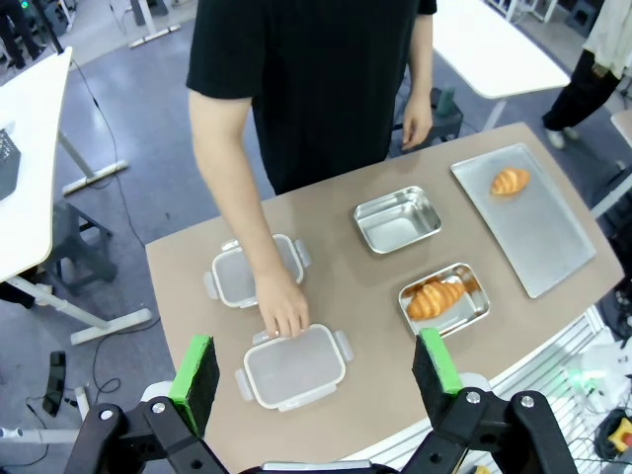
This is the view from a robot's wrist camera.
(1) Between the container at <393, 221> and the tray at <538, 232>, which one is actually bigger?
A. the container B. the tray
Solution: B
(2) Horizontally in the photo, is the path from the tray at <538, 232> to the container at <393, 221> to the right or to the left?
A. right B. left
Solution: B
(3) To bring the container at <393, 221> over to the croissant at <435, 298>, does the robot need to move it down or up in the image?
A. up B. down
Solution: B
